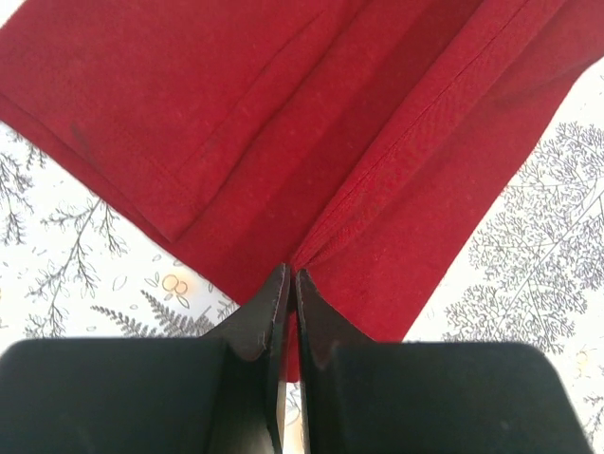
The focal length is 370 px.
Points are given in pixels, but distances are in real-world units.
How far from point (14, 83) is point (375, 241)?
0.199 meters

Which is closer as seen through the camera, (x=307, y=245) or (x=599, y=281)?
(x=307, y=245)

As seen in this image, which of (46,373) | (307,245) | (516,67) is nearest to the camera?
(46,373)

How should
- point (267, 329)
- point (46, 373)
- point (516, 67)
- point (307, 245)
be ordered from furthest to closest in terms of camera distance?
point (516, 67) > point (307, 245) > point (267, 329) > point (46, 373)

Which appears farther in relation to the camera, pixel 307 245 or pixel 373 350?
pixel 307 245

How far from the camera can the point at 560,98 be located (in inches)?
8.05

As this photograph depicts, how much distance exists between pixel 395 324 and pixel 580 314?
0.109 metres

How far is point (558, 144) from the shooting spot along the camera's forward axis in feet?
0.680

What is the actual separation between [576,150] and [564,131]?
1.3 centimetres

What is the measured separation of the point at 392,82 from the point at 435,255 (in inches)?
3.76

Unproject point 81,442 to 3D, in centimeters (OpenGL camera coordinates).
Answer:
(-1.7, -1.7, -2.8)

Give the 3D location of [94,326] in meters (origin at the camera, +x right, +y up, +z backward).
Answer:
(-0.111, -0.053, -0.194)

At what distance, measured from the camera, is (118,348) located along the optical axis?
0.033 m

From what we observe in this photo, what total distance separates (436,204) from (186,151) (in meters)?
0.134

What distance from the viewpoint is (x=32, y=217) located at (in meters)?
0.190

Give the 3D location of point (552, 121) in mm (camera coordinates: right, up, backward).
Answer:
(138, 58, -207)

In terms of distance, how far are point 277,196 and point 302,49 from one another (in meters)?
0.076

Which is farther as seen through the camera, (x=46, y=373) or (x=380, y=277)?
(x=380, y=277)

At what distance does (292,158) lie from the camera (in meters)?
0.197

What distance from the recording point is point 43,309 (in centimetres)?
19.2

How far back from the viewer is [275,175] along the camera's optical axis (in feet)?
0.644

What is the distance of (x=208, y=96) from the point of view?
7.47 inches

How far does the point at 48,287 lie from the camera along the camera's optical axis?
192 mm
